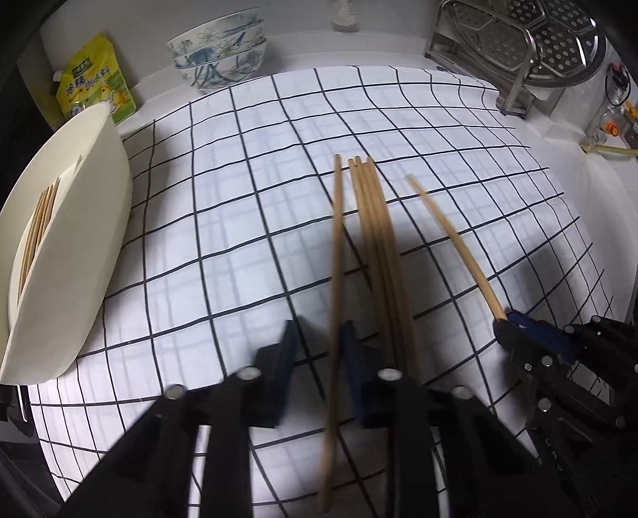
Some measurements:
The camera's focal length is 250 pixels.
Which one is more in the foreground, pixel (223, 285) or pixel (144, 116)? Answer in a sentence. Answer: Pixel (223, 285) is closer.
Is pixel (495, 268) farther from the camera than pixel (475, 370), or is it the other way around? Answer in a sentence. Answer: Pixel (495, 268) is further away.
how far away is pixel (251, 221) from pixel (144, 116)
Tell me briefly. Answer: approx 29.1 cm
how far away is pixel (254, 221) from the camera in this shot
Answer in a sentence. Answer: Pixel (254, 221) sits about 15.5 cm away.
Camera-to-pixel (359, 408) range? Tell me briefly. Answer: 6.7 cm or so.
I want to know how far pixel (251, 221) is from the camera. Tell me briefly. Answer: Depth: 15.5 cm.
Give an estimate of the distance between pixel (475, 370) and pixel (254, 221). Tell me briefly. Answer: Just about 17.2 cm.
